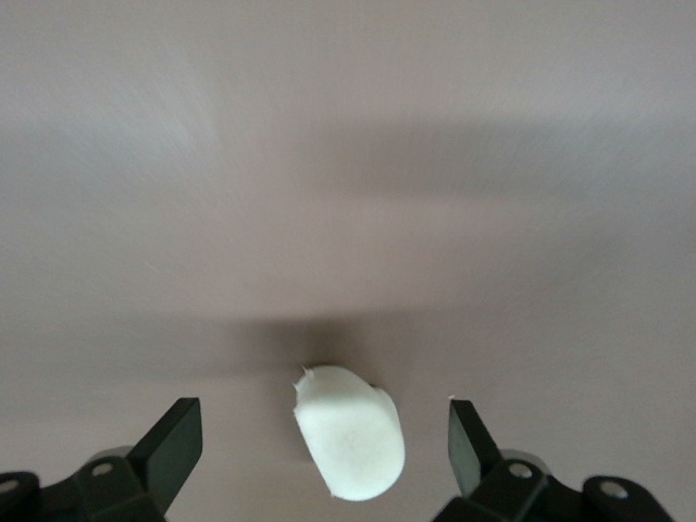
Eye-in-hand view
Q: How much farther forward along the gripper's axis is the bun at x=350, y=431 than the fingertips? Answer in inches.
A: 0.7 in.
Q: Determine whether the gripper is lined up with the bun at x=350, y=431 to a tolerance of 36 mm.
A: Yes.
